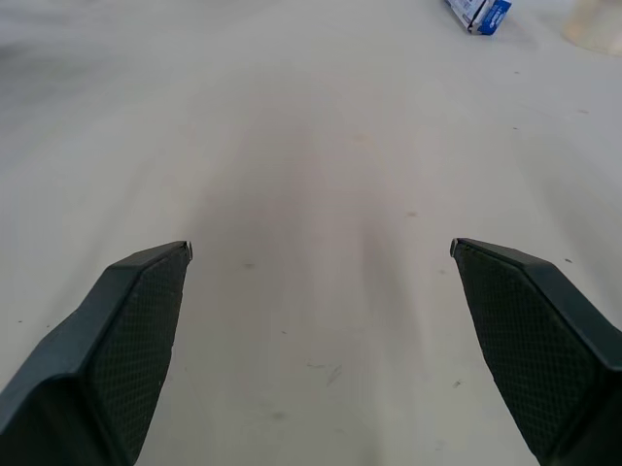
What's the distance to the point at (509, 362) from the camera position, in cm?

7.5 cm.

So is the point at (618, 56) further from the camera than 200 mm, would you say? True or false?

True.

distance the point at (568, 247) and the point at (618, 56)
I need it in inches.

13.5 in.

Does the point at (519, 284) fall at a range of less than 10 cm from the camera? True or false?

True.

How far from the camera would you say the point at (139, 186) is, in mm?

199 mm.

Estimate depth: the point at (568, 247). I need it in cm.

18.4 cm.

